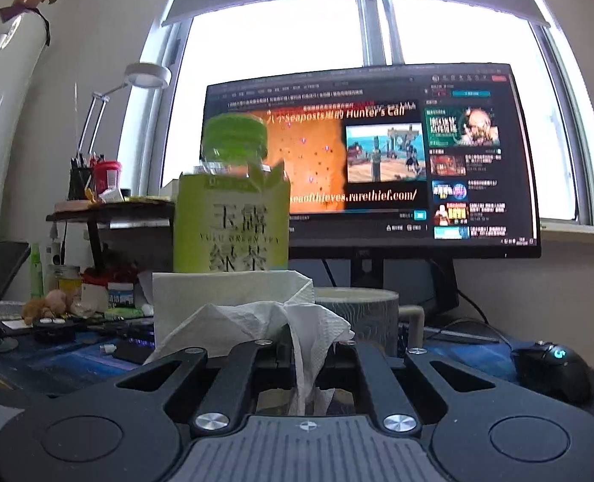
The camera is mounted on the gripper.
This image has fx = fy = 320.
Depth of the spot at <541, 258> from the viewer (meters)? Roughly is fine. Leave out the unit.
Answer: 0.58
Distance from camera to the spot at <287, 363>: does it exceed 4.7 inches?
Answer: no
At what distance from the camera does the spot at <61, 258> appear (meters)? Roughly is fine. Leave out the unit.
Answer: 0.60
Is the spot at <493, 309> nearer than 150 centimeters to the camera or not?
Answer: yes
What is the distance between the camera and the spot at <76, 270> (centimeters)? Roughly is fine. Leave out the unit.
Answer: 57
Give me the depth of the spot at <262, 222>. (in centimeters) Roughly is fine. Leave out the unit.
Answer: 17
